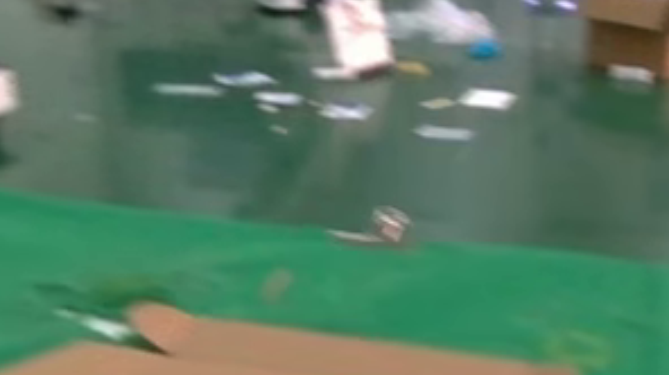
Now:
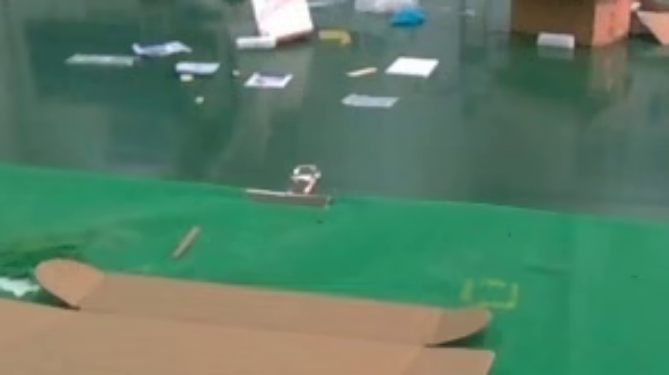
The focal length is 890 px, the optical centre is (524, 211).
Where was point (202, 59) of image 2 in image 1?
[283, 90]
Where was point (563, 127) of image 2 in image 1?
[637, 161]
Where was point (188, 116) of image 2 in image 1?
[267, 144]
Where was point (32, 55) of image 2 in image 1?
[124, 84]
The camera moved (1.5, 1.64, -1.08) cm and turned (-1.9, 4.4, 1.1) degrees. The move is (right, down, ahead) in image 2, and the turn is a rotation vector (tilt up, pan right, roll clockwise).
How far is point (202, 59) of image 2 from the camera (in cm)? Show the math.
In image 1: (283, 90)
Lens distortion: small
Corrected for the turn = (283, 90) rotated by (1.9, -4.4, -1.1) degrees = (204, 62)
Shift in y = 62 − 59 = 3 px, too small to triangulate
Estimated depth ≈ 357.0 cm
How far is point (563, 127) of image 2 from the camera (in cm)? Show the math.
In image 1: (637, 161)
Lens distortion: small
Corrected for the turn = (637, 161) rotated by (1.9, -4.4, -1.1) degrees = (567, 130)
Shift in x = 567 − 563 = 4 px, too small to triangulate
Estimated depth ≈ 315.2 cm
